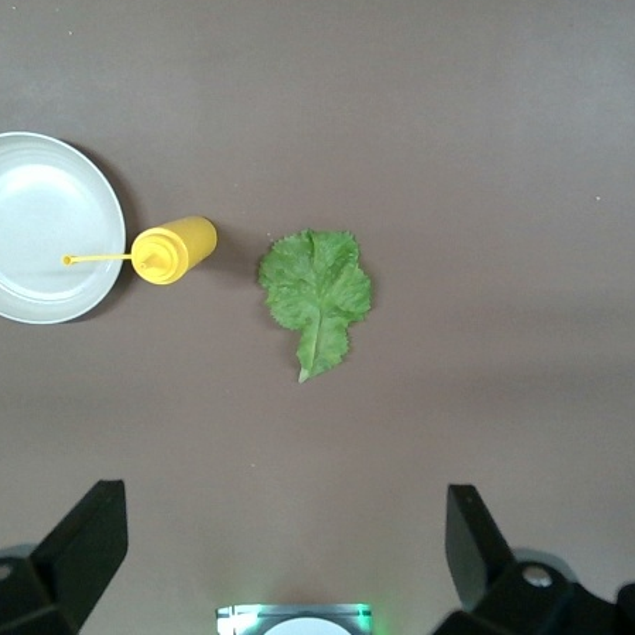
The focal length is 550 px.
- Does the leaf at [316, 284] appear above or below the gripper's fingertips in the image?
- above
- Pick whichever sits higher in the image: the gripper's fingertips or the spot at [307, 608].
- the gripper's fingertips
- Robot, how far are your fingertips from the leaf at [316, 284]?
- ~16.7 in
